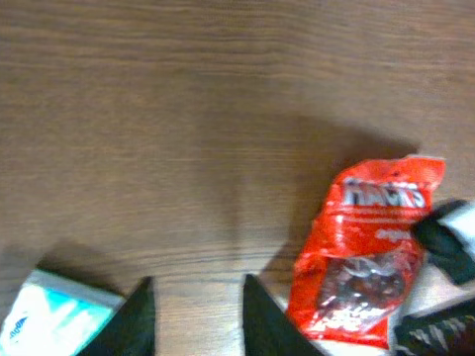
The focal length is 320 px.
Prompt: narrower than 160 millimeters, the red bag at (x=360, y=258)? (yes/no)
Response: Yes.

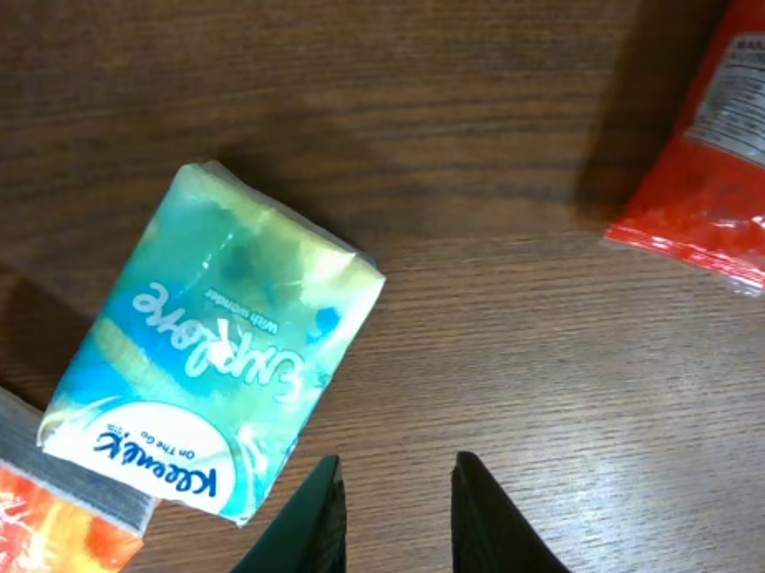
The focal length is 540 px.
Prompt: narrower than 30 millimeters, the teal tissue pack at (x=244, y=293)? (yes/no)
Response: No.

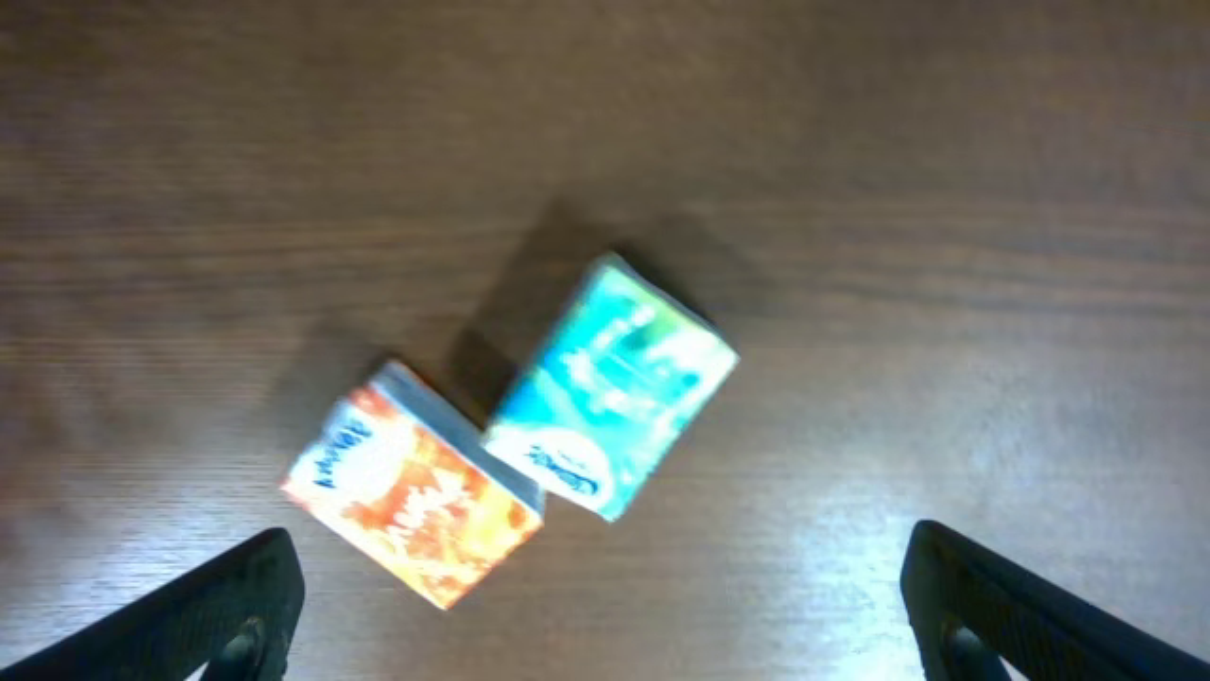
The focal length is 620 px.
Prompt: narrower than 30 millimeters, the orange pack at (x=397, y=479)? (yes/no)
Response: No.

